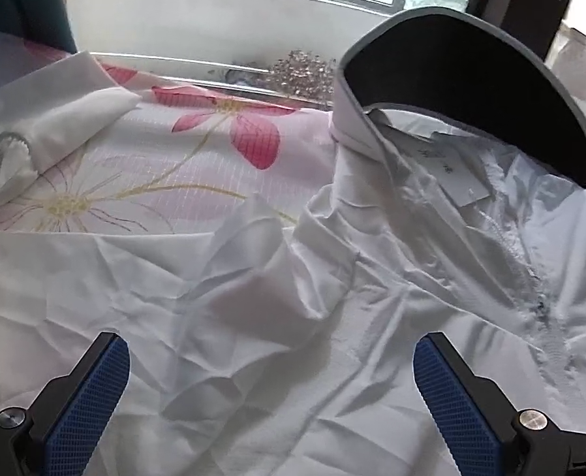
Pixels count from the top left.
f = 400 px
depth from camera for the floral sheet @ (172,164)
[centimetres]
roughly 20.2 centimetres
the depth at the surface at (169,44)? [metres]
roughly 1.525 metres
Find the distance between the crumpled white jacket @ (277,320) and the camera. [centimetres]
roughly 13.4 centimetres
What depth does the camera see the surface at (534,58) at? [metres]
roughly 0.249 metres
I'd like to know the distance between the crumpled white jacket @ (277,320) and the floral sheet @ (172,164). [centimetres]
roughly 11.2 centimetres
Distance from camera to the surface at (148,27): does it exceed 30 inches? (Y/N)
Y
